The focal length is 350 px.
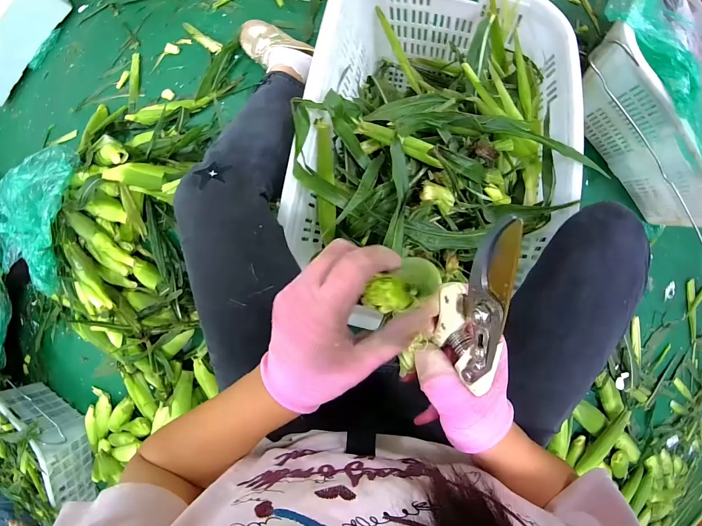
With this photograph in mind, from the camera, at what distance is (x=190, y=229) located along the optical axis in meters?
0.400

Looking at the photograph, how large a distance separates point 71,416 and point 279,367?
3.689ft

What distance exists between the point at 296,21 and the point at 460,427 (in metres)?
0.951

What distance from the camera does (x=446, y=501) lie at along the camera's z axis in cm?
18.4

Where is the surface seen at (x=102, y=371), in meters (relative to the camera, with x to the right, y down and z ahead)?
(-0.750, 0.354, 0.832)

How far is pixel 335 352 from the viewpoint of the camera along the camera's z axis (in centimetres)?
22.8

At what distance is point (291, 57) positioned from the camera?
0.660 meters

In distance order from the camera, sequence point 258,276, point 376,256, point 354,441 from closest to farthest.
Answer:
point 376,256, point 354,441, point 258,276

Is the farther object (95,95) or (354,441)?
(95,95)

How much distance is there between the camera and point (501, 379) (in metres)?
0.221

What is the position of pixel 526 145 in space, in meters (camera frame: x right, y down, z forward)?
(0.291, -0.182, 0.489)

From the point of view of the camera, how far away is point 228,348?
412 millimetres

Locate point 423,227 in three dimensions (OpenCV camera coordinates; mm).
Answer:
(109, -53, 510)

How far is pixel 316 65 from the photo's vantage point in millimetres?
459

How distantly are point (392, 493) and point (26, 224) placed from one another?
3.687ft

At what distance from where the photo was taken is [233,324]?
15.89 inches

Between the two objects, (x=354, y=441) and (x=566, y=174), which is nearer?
(x=354, y=441)

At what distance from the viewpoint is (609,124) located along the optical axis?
56.3cm

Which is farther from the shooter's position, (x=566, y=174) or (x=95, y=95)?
(x=95, y=95)

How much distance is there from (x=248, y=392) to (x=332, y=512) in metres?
0.137

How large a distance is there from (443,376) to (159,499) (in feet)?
0.862

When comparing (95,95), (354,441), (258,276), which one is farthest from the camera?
(95,95)

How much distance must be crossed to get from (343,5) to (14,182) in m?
0.986
